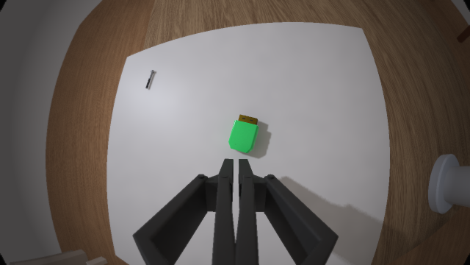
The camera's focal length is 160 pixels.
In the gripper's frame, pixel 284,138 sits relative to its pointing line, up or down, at 2.4 centimeters up.
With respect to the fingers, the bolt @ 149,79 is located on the left.
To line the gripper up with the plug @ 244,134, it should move 0.9 centimeters right and 2.9 centimeters up.
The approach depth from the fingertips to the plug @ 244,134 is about 2.7 centimeters.
